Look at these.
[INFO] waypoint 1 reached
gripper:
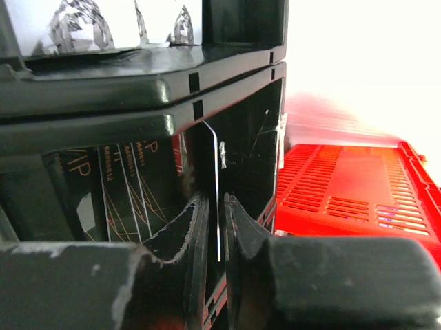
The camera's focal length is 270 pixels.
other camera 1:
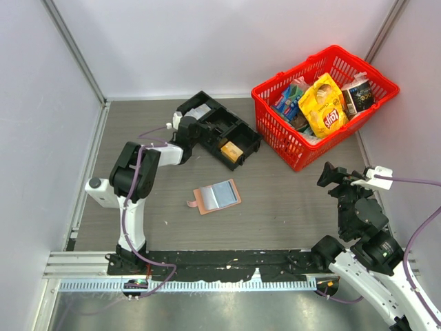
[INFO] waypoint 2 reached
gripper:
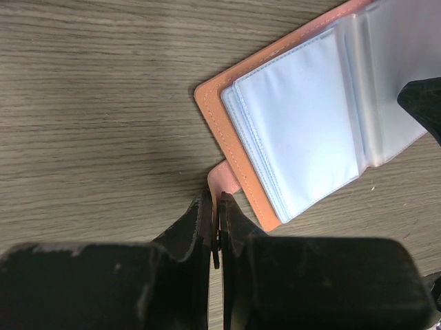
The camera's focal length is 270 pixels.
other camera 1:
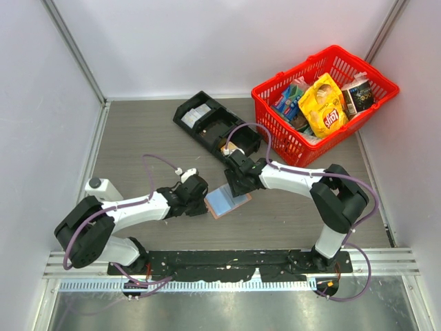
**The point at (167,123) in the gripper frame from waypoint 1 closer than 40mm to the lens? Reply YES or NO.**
NO

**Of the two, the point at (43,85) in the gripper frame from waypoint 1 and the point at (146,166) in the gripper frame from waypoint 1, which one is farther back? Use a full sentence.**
Of the point at (43,85) in the gripper frame from waypoint 1 and the point at (146,166) in the gripper frame from waypoint 1, the more remote from the camera is the point at (146,166) in the gripper frame from waypoint 1.

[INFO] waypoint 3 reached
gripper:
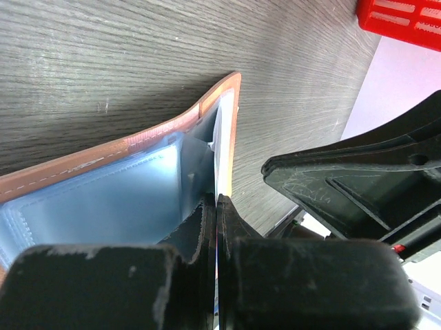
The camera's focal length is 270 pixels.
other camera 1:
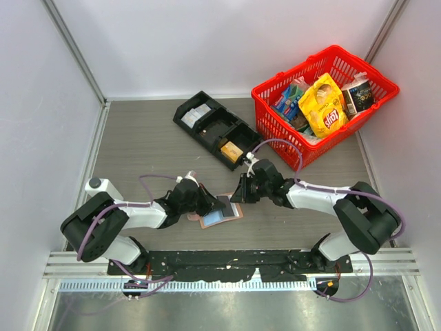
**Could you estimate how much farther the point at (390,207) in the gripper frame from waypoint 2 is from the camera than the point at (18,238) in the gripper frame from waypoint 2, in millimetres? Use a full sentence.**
Subtracting the depth of the point at (18,238) in the gripper frame from waypoint 2 from that of the point at (390,207) in the gripper frame from waypoint 2 gives 91mm.

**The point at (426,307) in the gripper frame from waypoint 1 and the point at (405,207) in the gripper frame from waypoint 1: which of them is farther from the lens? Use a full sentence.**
In terms of distance to the camera, between the point at (426,307) in the gripper frame from waypoint 1 and the point at (405,207) in the gripper frame from waypoint 1 the larger belongs to the point at (405,207) in the gripper frame from waypoint 1.

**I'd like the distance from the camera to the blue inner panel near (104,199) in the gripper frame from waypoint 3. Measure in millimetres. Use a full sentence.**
The distance between the lens and the blue inner panel near (104,199) in the gripper frame from waypoint 3 is 112mm.

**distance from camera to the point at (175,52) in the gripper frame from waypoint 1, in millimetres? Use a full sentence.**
The distance between the lens and the point at (175,52) in the gripper frame from waypoint 1 is 137mm.

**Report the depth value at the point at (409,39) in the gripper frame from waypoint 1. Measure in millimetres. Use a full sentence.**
From the look of it, the point at (409,39) in the gripper frame from waypoint 1 is 325mm from the camera.

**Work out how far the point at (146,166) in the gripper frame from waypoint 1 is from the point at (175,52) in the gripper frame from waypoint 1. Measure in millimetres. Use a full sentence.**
The real-world distance between the point at (146,166) in the gripper frame from waypoint 1 and the point at (175,52) in the gripper frame from waypoint 1 is approximately 66mm.

